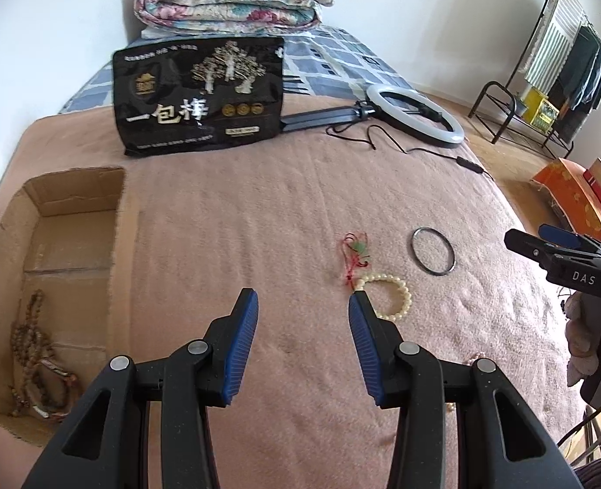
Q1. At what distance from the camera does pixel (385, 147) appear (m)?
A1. around 0.425 metres

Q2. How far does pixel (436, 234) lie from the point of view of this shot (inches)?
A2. around 13.0 inches

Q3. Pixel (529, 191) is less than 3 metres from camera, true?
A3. yes

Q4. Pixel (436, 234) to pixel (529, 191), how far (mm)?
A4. around 1516 millimetres

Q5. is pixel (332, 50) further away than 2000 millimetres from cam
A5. no

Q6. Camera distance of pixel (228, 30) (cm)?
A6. around 73.9 centimetres

